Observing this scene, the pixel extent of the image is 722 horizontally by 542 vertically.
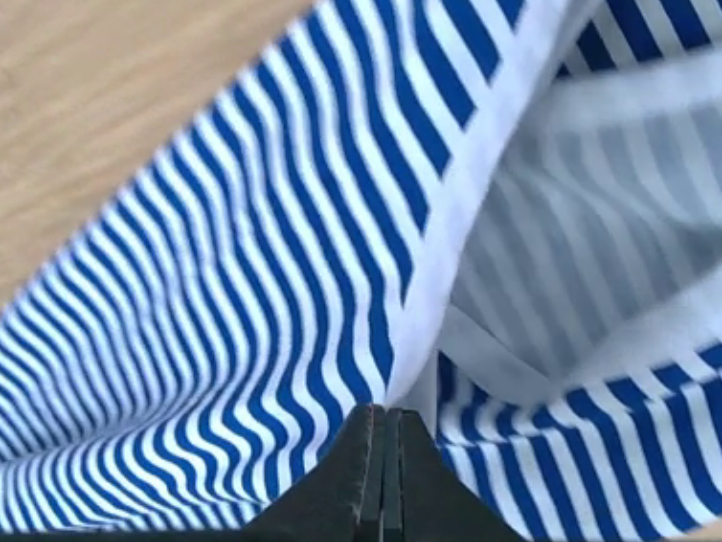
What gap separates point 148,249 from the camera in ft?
0.810

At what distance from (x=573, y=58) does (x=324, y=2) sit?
2.62 inches

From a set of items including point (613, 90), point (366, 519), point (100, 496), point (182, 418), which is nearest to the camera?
point (366, 519)

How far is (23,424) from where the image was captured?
29.8 cm

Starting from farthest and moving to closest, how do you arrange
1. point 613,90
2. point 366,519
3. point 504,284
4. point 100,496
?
point 100,496, point 504,284, point 613,90, point 366,519

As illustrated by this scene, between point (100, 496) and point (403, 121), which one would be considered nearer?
point (403, 121)

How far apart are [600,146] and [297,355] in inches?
4.06

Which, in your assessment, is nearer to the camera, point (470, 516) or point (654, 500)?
point (470, 516)

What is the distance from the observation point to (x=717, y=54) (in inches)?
5.93

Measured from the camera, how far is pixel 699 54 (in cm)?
15.2

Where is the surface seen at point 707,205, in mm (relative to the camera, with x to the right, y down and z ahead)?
(74, -14, 157)

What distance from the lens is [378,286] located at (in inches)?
7.92

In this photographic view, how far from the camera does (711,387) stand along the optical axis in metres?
0.163

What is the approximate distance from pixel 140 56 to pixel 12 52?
0.061 metres

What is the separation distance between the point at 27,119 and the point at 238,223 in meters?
0.106

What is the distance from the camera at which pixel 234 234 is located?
225 mm

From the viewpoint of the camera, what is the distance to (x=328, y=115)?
19.9 cm

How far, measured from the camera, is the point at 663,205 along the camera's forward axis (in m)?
0.162

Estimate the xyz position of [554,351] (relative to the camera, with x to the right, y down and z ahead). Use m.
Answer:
(0.047, 0.020, 0.180)

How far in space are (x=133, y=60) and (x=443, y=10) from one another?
0.374 feet

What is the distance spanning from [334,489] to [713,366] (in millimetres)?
105

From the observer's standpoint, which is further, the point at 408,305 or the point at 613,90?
the point at 408,305

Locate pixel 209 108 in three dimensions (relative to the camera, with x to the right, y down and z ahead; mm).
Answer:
(-43, -46, 223)
